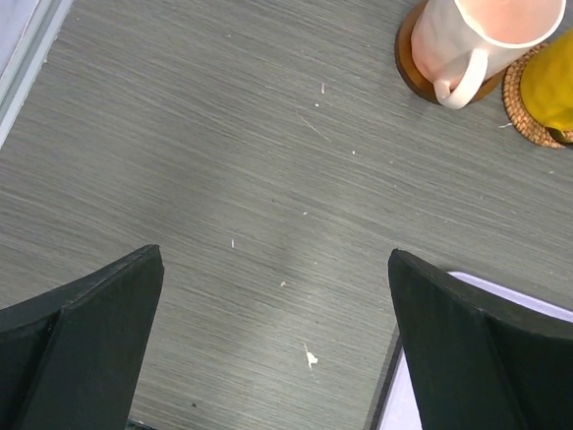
Need depth of the surface at [357, 408] from the camera. Answer in centimetres. Roughly is fine. Answer in a sentence.
Seen from the camera, the surface at [357, 408] lies at a depth of 34cm.
the surface at [370, 75] further than 84cm from cam
No.
Where along the depth axis is the surface at [338, 94], counting from the camera? Answer in centimetres. Roughly is fine. Answer in a sentence.
In camera coordinates, the surface at [338, 94] has a depth of 36cm.
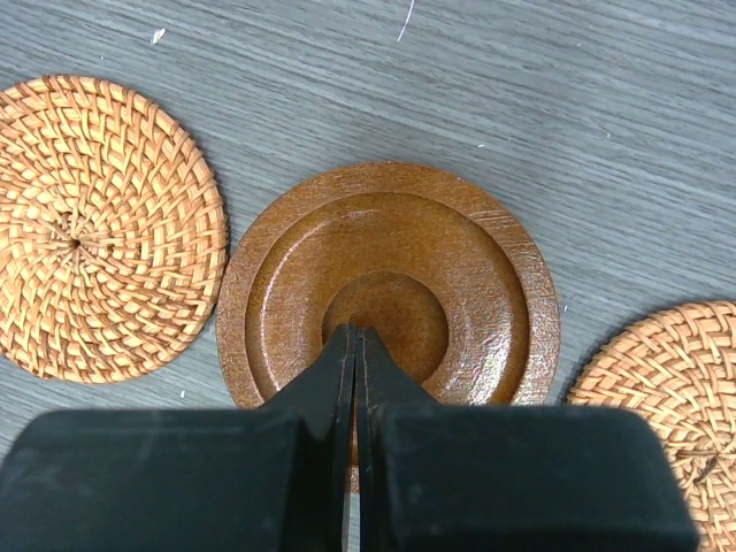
Need depth of the surface at [452, 97] from the camera. Answer in centimetres. Roughly is fine. Answer in a sentence.
Seen from the camera, the surface at [452, 97] lies at a depth of 14cm.
the surface at [395, 64] further than 30cm from cam
No.
Where along the depth axis is the surface at [234, 51], counting from the camera? Answer in centimetres. Roughly is fine. Answer in a sentence.
In camera coordinates, the surface at [234, 51] has a depth of 15cm.
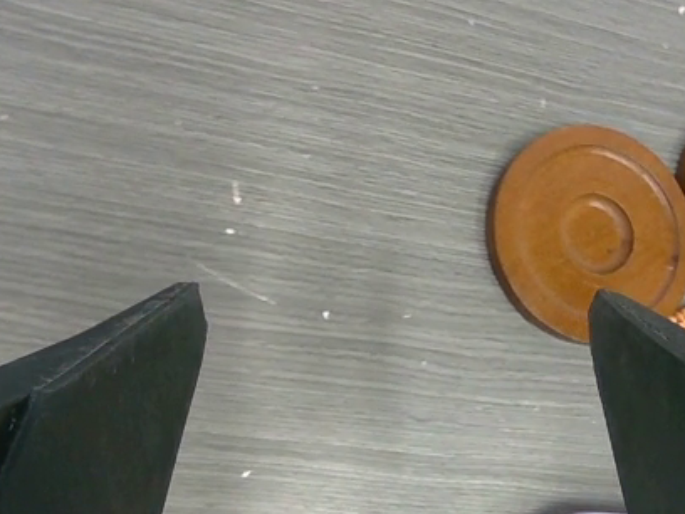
Need depth of the surface at [120, 274] from the camera. Answer in centimetres. Roughly is fine. Answer in a sentence.
Seen from the camera, the surface at [120, 274] lies at a depth of 28cm.
the surface at [108, 252] further than 17cm from cam
Yes.
Where along the depth axis is the surface at [591, 410], counting from the camera? Answer in centimetres. Roughly is fine. Answer in a sentence.
In camera coordinates, the surface at [591, 410] has a depth of 30cm.
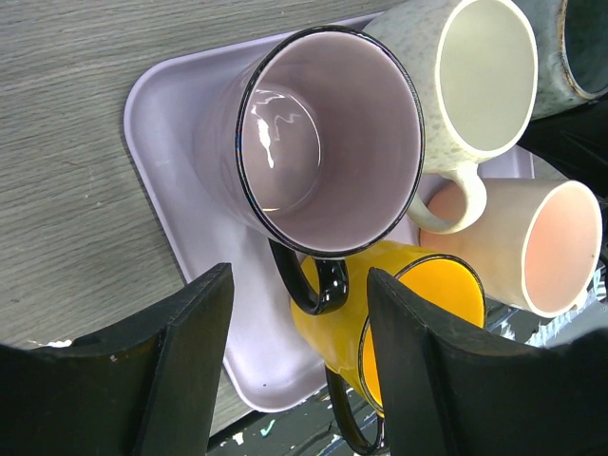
Need depth of the surface at [86, 330] from the camera. Answer in centimetres. Roughly is fine. Answer in a sentence.
Seen from the camera, the surface at [86, 330] lies at a depth of 19cm.
the surface at [141, 361] further than 3.7cm from cam
Yes.
Where along the depth axis is the surface at [578, 43], counting from the camera? Answer in centimetres. Roughly is fine. Answer in a sentence.
In camera coordinates, the surface at [578, 43] has a depth of 24cm.
